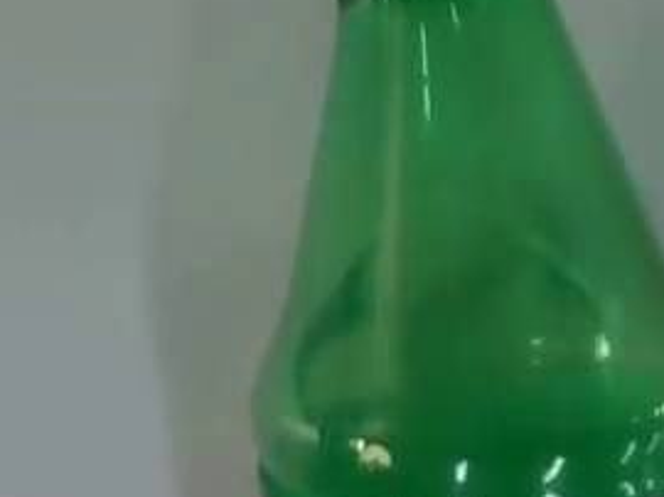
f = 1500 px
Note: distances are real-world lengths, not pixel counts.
distance from the spot at (175, 431) to the spot at (323, 156)?
=> It's about 1.9 in.
How far is the spot at (47, 350) from me, looking through this camera?
=> 8.5 in or so.
In terms of depth, which comes first from the camera: the spot at (330, 481) or the spot at (323, 156)?
=> I'd say the spot at (330, 481).
Tell me the distance from the viewpoint to the spot at (279, 338).
=> Its depth is about 8.4 in.
What depth would a depth sensor at the camera report for the spot at (303, 274)?
=> 8.3 in from the camera.
What's the length of the vector from the spot at (318, 431) to the spot at (303, 274)?
=> About 1.3 in, straight-line.
